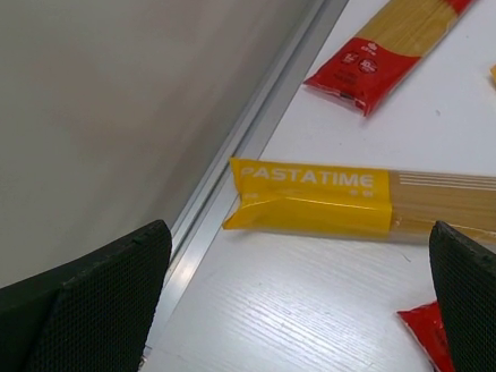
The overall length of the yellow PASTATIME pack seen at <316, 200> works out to 5.5 inches.
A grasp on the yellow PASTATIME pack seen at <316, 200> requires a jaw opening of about 2.7 inches.
